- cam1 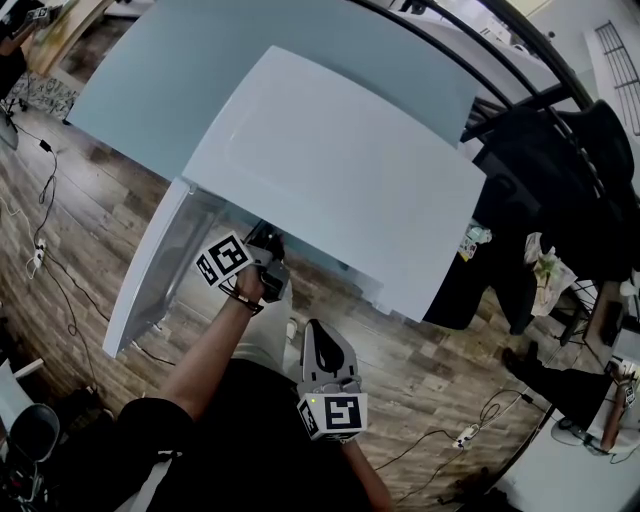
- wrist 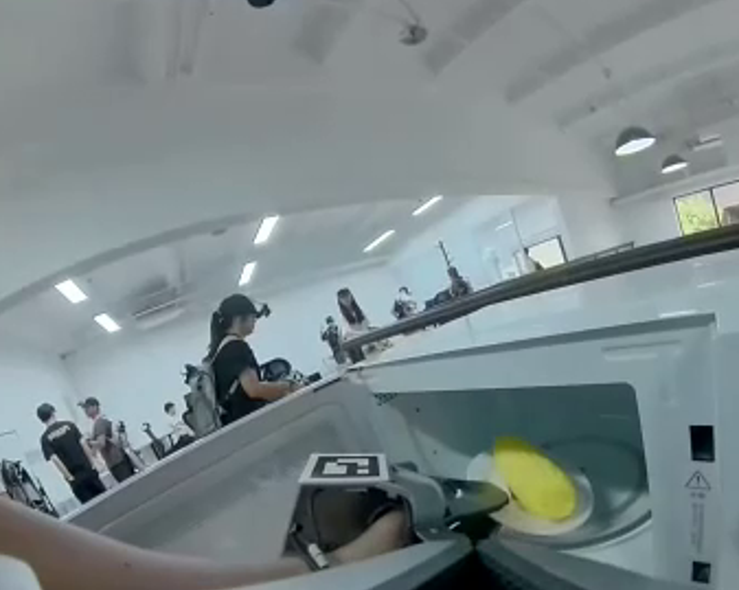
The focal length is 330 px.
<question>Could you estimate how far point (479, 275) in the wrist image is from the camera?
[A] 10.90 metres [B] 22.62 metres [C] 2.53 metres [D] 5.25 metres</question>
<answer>[D] 5.25 metres</answer>
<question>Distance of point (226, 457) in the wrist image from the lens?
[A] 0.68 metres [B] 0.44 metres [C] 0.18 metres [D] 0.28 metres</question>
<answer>[D] 0.28 metres</answer>
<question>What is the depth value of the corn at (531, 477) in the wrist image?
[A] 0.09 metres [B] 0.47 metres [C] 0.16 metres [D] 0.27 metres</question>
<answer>[D] 0.27 metres</answer>
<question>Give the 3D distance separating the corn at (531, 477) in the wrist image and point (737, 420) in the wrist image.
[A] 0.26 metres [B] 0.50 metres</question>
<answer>[A] 0.26 metres</answer>
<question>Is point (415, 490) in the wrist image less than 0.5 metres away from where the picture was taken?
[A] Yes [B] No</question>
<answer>[A] Yes</answer>
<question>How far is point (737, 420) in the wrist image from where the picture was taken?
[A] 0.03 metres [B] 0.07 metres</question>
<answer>[B] 0.07 metres</answer>
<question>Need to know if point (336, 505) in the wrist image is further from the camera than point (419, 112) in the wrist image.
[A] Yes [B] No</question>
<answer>[B] No</answer>
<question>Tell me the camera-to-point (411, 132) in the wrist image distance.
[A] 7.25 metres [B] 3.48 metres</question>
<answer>[B] 3.48 metres</answer>
